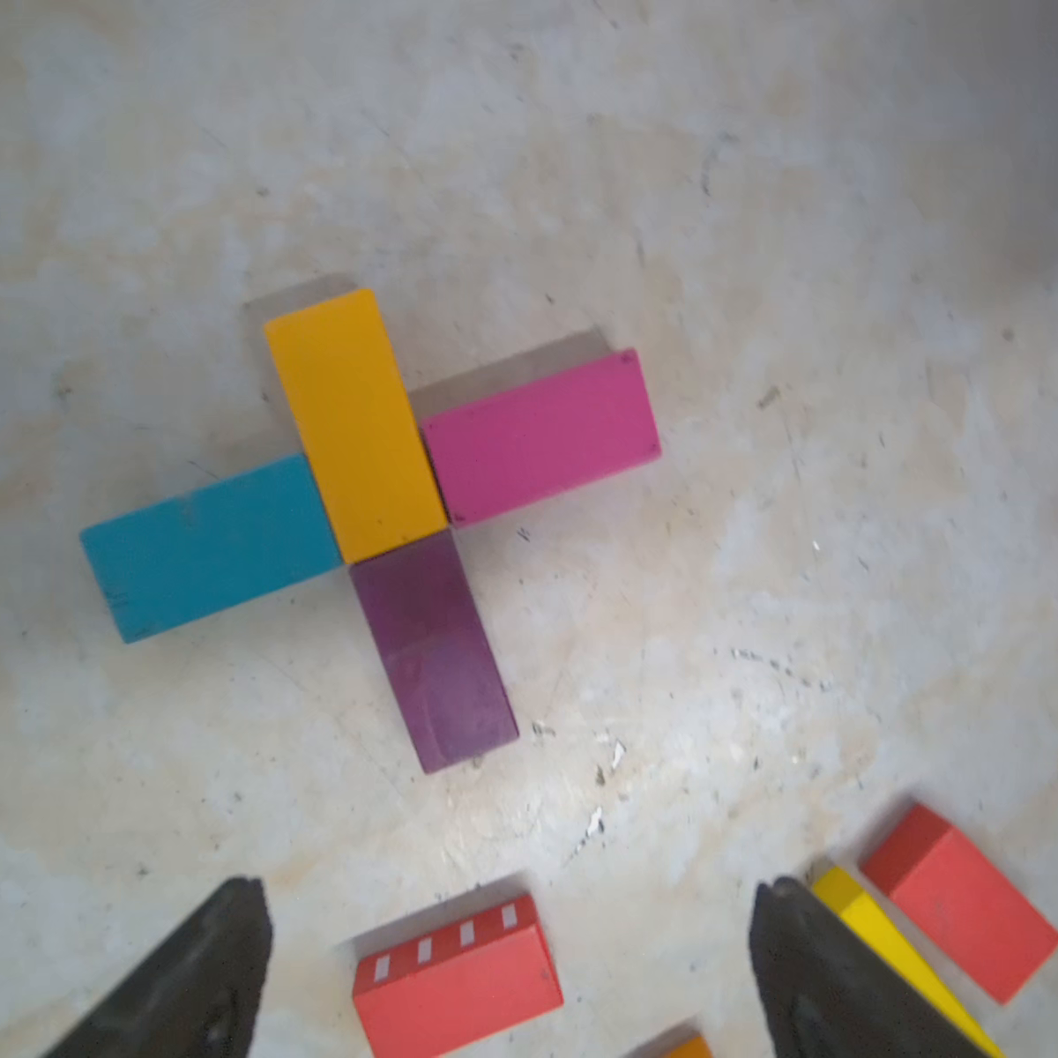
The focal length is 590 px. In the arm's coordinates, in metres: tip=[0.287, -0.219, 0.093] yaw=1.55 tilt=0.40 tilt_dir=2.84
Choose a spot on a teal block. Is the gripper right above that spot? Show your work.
Teal block: at (229, 541)
Where the gripper would land: (461, 728)
Offset right in the picture ≈ -0.059 m
Offset up in the picture ≈ 0.048 m
Picture right, in the arm's axes = (cos(yaw), sin(yaw)) = (cos(1.55), sin(1.55)) = (0.021, 1.000)
Picture up, in the arm's axes = (-sin(yaw), cos(yaw)) = (-1.000, 0.021)
Move = offset right × picture right + offset up × picture up = -0.059 × (0.021, 1.000) + 0.048 × (-1.000, 0.021) = (-0.049, -0.058) m
New position = tip + move = (0.287, -0.219) + (-0.049, -0.058) = (0.238, -0.277) m
Length of the move = √((-0.049)² + (-0.058)²) = 0.076 m
Lined up (within 0.02 m)? 0.076 ≥ 0.02, so no
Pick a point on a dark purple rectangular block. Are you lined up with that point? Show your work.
Dark purple rectangular block: at (412, 585)
Where the gripper would land: (461, 728)
Offset right in the picture ≈ -0.014 m
Offset up in the picture ≈ 0.037 m
Picture right, in the arm's axes = (cos(yaw), sin(yaw)) = (cos(1.55), sin(1.55)) = (0.021, 1.000)
Picture up, in the arm's axes = (-sin(yaw), cos(yaw)) = (-1.000, 0.021)
Move = offset right × picture right + offset up × picture up = -0.014 × (0.021, 1.000) + 0.037 × (-1.000, 0.021) = (-0.037, -0.013) m
New position = tip + move = (0.287, -0.219) + (-0.037, -0.013) = (0.250, -0.232) m
Length of the move = √((-0.037)² + (-0.013)²) = 0.039 m
Lined up (within 0.02 m)? 0.039 ≥ 0.02, so no
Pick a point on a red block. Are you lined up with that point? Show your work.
Red block: at (928, 868)
Where the gripper would land: (461, 728)
Offset right in the picture ≈ 0.142 m
Offset up in the picture ≈ -0.047 m
Picture right, in the arm's axes = (cos(yaw), sin(yaw)) = (cos(1.55), sin(1.55)) = (0.021, 1.000)
Picture up, in the arm's axes = (-sin(yaw), cos(yaw)) = (-1.000, 0.021)
Move = offset right × picture right + offset up × picture up = 0.142 × (0.021, 1.000) + (-0.047) × (-1.000, 0.021) = (0.050, 0.141) m
New position = tip + move = (0.287, -0.219) + (0.050, 0.141) = (0.337, -0.078) m
Length of the move = √(0.050² + 0.141²) = 0.150 m
Lined up (within 0.02 m)? 0.150 ≥ 0.02, so no
